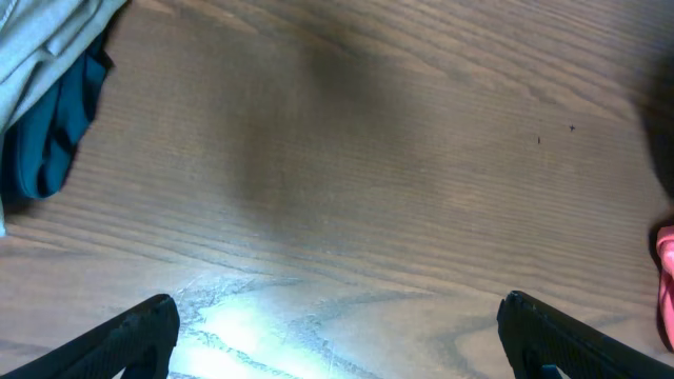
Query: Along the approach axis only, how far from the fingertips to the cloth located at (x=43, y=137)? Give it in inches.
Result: Approximately 5.0 inches
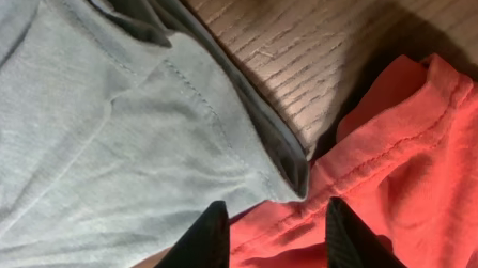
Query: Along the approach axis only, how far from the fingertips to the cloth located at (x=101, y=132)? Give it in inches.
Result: Approximately 2.7 inches
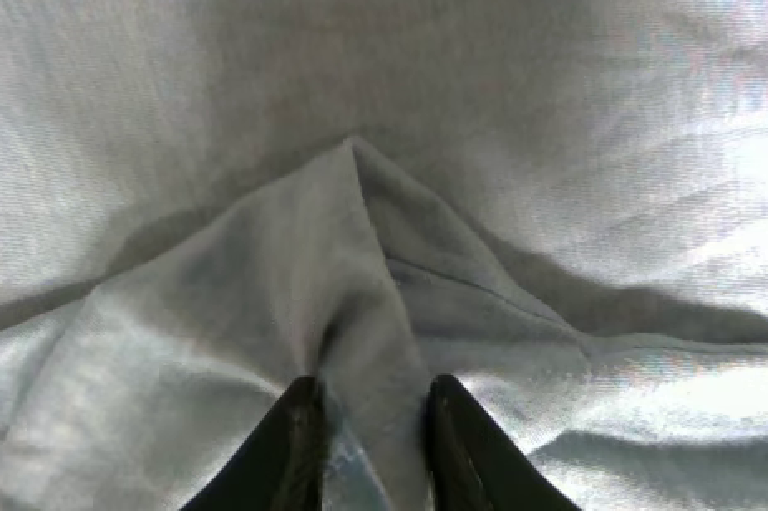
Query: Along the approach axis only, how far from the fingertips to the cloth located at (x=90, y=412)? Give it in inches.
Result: Approximately 0.7 inches
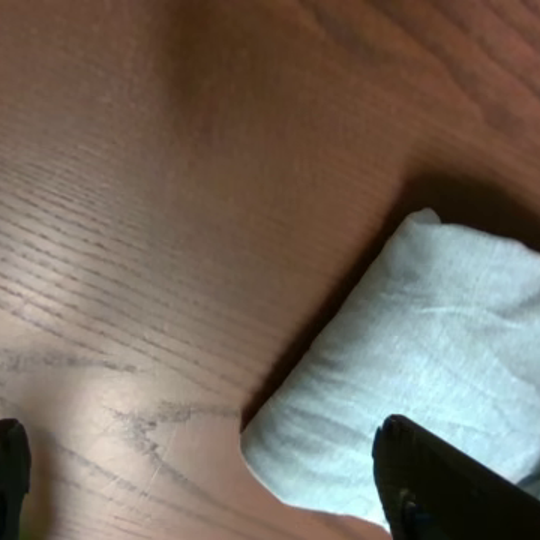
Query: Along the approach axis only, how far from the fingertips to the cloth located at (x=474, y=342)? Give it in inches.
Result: Approximately 4.3 inches
